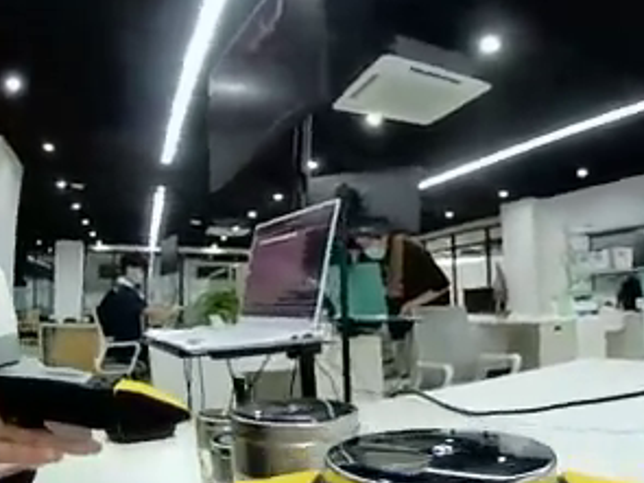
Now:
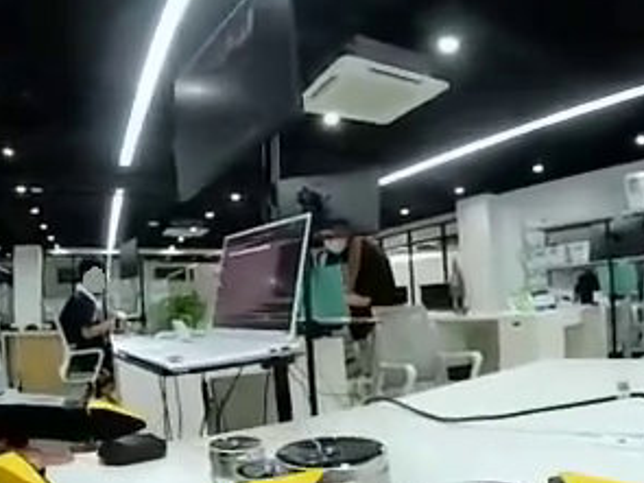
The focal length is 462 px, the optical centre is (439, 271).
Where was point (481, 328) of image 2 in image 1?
[522, 332]
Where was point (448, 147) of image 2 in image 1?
[491, 150]
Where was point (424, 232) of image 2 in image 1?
[468, 236]
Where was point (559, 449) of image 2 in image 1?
[589, 446]
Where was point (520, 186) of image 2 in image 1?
[564, 191]
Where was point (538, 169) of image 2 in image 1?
[582, 173]
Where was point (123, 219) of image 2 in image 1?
[164, 217]
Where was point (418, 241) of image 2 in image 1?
[461, 245]
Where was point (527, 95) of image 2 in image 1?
[569, 97]
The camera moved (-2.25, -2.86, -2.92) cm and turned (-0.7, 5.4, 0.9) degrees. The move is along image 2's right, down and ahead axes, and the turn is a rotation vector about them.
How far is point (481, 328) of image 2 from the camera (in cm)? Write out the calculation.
Match in image 1: (522, 332)
Lens distortion: small
With the camera's turn undone = (522, 332) rotated by (0.7, -5.4, -0.9) degrees = (478, 325)
Shift in x = 478 − 481 = -3 px, too small to triangulate
Estimated depth ≈ 383.0 cm
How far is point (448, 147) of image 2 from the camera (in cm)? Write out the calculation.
Match in image 1: (491, 150)
Lens distortion: small
With the camera's turn undone = (491, 150) rotated by (0.7, -5.4, -0.9) degrees = (445, 144)
Shift in x = 445 − 448 = -3 px, too small to triangulate
Estimated depth ≈ 507.2 cm
